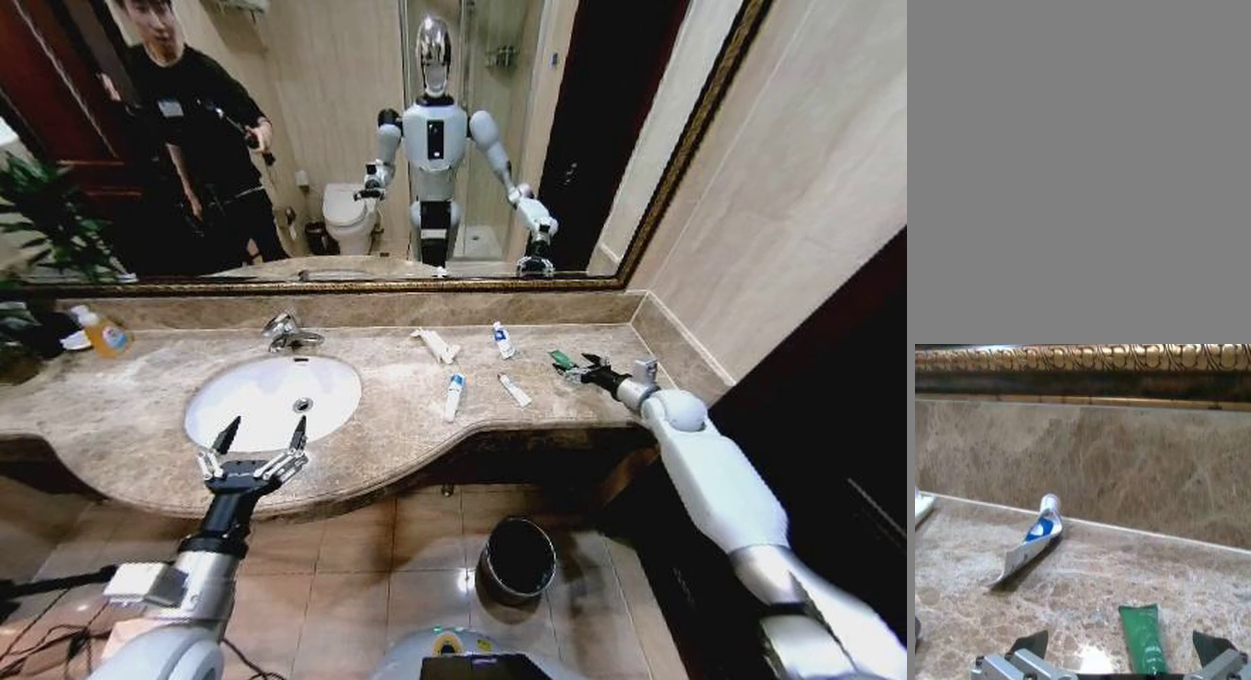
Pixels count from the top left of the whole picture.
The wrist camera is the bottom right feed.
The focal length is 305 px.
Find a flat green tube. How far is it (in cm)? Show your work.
Pixel: (1141, 638)
Edge pixels: (1125, 642), (1160, 636)
Apparent size = √((1160 - 1125)² + (642 - 636)²) = 36 px
Actual size ≈ 3.0 cm
Depth = focal length · actual size / apparent size = 305 · 3.0 / 36 = 25.4 cm
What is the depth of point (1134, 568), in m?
0.352
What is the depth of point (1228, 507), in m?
0.364
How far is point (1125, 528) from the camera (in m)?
0.423
